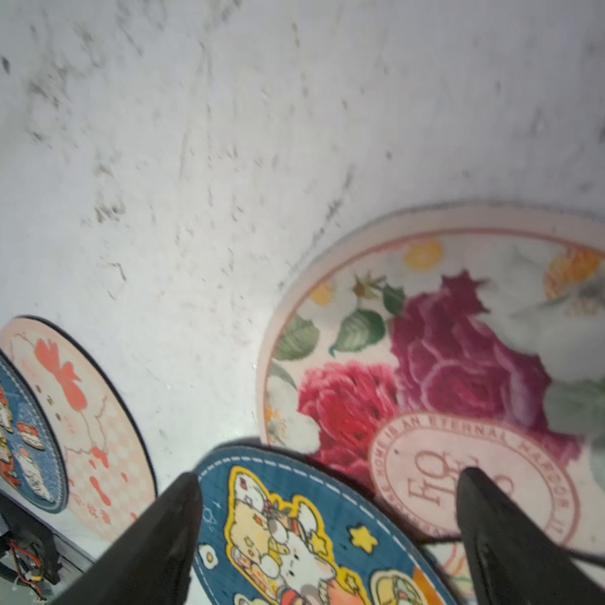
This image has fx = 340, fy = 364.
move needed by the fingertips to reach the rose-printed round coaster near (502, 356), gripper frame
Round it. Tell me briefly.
0.05 m right, 0.03 m up and 0.02 m forward.

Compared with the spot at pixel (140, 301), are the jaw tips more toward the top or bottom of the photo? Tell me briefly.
The jaw tips are nearer the bottom of the photo than the spot at pixel (140, 301).

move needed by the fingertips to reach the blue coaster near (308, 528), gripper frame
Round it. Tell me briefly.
0.01 m left, 0.08 m down and 0.04 m forward.

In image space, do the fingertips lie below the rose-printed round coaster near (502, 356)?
Yes.

